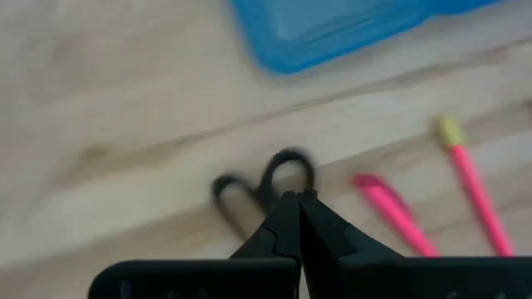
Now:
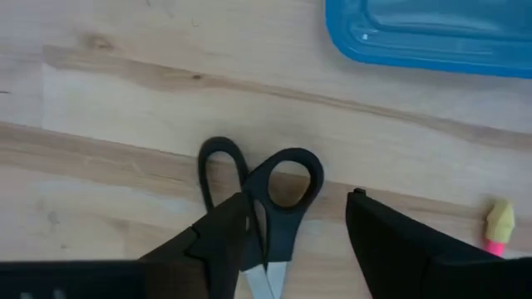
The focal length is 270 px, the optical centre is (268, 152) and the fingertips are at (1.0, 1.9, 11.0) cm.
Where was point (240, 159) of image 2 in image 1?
[246, 182]
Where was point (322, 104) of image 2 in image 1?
[286, 113]
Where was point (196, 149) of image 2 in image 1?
[207, 194]
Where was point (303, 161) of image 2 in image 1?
[293, 157]
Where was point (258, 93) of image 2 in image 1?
[235, 129]
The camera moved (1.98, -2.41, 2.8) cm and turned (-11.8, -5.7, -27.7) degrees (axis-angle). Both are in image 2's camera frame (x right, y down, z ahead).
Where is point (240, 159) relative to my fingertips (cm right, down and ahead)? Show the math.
Same point in image 1: (246, 182)
Lens distortion: small
Corrected for the turn = (246, 182) rotated by (11.8, 5.7, 27.7) degrees = (274, 121)
Parallax in y = 121 - 159 = -38 px
Pixels from centre = 121 - 152 = -31 px
Depth = (focal length * move down - pixels from centre * move ahead) / parallax = (270 * (-2.41) - (-31) * 2.8) / (-38) = (-650.7 - (-86.8)) / (-38) = -563.9 / (-38) = 14.8 cm
Right of the camera = (x - centre x) * depth / focal length = (240 - 268) * 14.8 / 270 = -1.5 cm
Down from the camera = (y - centre y) * depth / focal length = (159 - 152) * 14.8 / 270 = 0.4 cm
Offset = (right, down, depth) - fingertips = (-1.5, 0.4, 14.8) - (1.0, 1.9, 11.0) = (-2.5, -1.5, 3.8) cm
Is that point where the fingertips would close? no
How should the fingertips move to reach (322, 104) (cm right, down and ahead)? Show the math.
Same point in image 1: (286, 113)
Lens distortion: small
Corrected for the turn = (286, 113) rotated by (11.8, 5.7, 27.7) degrees = (345, 75)
Parallax in y = 75 - 104 = -29 px
Pixels from centre = 75 - 152 = -77 px
Depth = (focal length * move down - pixels from centre * move ahead) / parallax = (270 * (-2.41) - (-77) * 2.8) / (-29) = (-650.7 - (-215.6)) / (-29) = -435.1 / (-29) = 15.0 cm
Right of the camera = (x - centre x) * depth / focal length = (322 - 268) * 15.0 / 270 = 3.0 cm
Down from the camera = (y - centre y) * depth / focal length = (104 - 152) * 15.0 / 270 = -2.7 cm
Offset = (right, down, depth) - fingertips = (3.0, -2.7, 15.0) - (1.0, 1.9, 11.0) = (2.0, -4.6, 4.0) cm
Is that point where the fingertips would close? no
